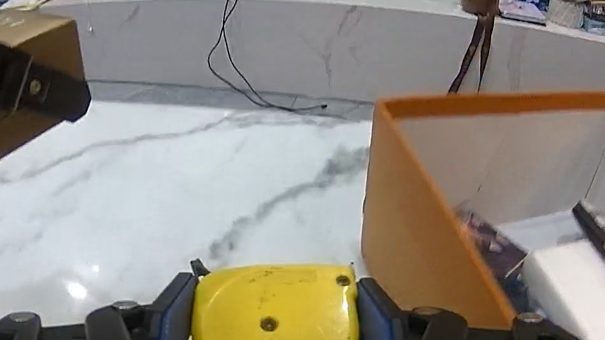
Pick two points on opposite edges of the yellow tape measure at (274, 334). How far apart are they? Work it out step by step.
Physical span: about 4.2 cm
Edge pixels: (191, 334), (358, 334)
Apparent span = 358 - 191 = 167 px
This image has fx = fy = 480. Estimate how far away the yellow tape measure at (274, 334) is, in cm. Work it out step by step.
Distance from the camera = focal length * physical span / apparent span = 480 * 4.2 / 167 = 12.1 cm
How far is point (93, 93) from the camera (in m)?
1.532
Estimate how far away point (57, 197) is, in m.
0.392
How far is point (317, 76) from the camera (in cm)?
139.1
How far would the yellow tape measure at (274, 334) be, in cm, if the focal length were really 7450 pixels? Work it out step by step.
Distance from the camera = focal length * physical span / apparent span = 7450 * 4.2 / 167 = 187.4 cm
